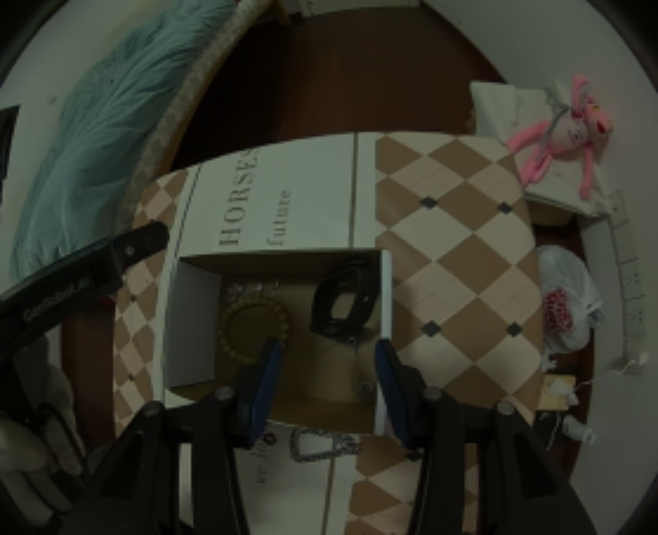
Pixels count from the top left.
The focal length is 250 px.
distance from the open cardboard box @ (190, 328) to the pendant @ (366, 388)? I'd say 0.171 m.
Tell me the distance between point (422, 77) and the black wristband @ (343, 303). approx 1.169 m
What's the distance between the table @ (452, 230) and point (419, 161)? Close to 0.085 m.
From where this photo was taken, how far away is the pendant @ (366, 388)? The depth is 0.208 m.
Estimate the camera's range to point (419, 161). It's about 0.240 m away.
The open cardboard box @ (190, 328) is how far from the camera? It's 0.212 m away.
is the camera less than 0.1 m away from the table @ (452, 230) nope
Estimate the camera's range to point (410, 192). Depth: 0.235 m.
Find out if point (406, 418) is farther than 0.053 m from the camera yep
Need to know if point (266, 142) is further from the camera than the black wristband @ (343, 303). yep
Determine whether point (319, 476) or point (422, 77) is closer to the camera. Point (319, 476), by the look of it.
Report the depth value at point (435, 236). Around 0.221 m.
